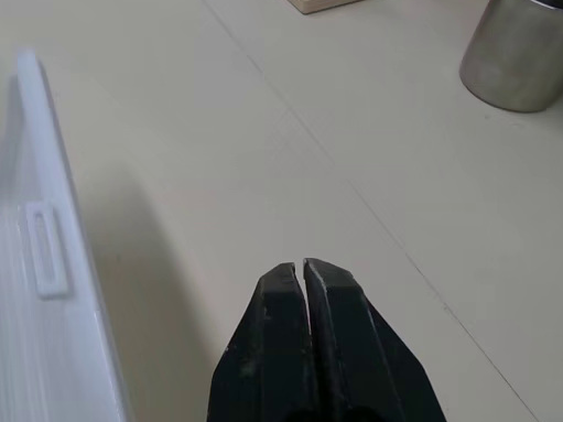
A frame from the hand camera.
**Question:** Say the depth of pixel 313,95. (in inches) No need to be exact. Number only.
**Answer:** 12

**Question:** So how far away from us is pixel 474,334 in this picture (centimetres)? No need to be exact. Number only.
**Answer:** 21

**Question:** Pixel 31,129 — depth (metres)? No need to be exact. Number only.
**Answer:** 0.12

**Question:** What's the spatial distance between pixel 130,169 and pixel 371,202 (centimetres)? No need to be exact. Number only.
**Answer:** 14

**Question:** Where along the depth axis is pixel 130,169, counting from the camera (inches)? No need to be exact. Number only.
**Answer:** 9

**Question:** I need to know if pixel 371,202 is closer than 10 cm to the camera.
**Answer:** No.

